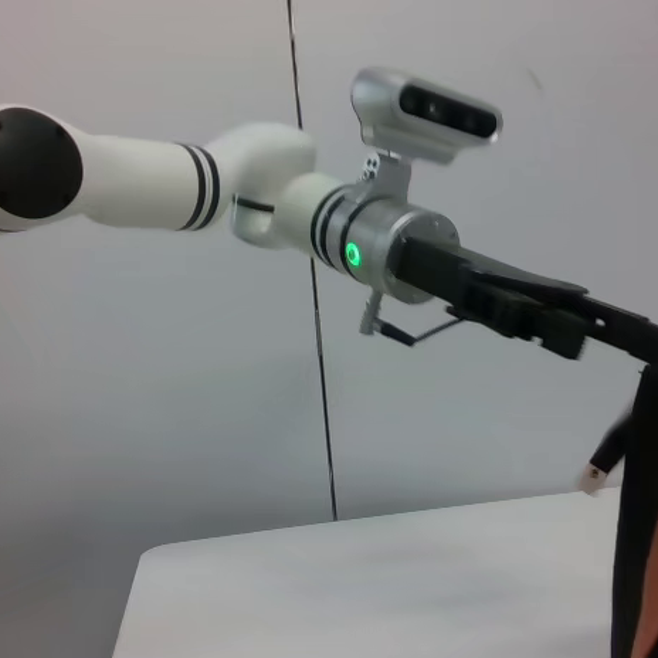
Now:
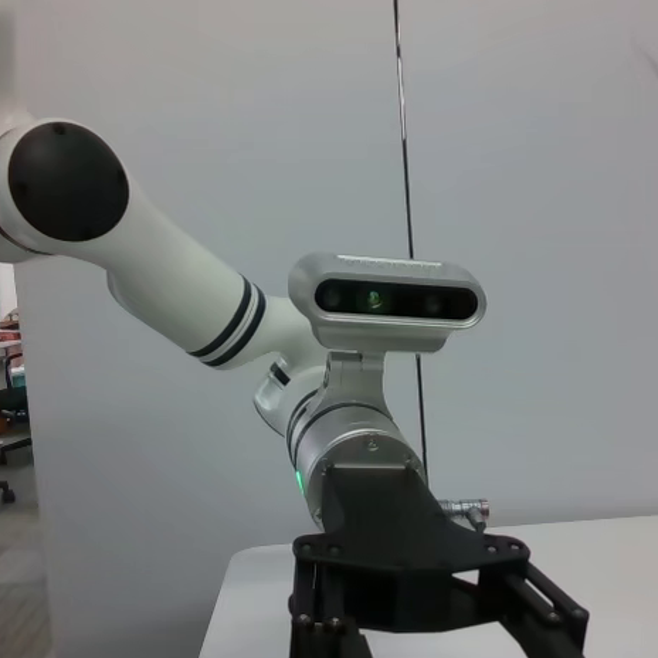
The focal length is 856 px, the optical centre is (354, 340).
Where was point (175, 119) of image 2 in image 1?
[73, 123]
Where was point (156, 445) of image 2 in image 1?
[61, 449]
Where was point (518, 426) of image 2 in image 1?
[417, 417]
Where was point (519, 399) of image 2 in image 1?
[418, 391]
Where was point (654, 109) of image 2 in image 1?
[536, 117]
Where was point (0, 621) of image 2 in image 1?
out of view
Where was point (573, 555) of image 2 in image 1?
[470, 536]
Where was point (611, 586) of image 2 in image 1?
[504, 564]
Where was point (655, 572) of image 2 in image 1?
[544, 549]
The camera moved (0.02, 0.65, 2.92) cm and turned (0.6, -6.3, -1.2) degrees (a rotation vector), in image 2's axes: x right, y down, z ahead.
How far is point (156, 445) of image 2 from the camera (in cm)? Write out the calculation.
In image 1: (61, 449)
Lens distortion: small
Corrected for the turn = (61, 449) rotated by (-0.6, 6.3, 1.2) degrees = (160, 450)
Parallax in y = 450 - 445 = 5 px, too small to triangulate
Depth by eye ≈ 86.0 cm
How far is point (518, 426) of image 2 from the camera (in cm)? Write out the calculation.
In image 1: (417, 417)
Lens distortion: small
Corrected for the turn = (417, 417) rotated by (-0.6, 6.3, 1.2) degrees = (511, 430)
Parallax in x = 511 - 518 = -7 px, too small to triangulate
Depth by eye ≈ 86.1 cm
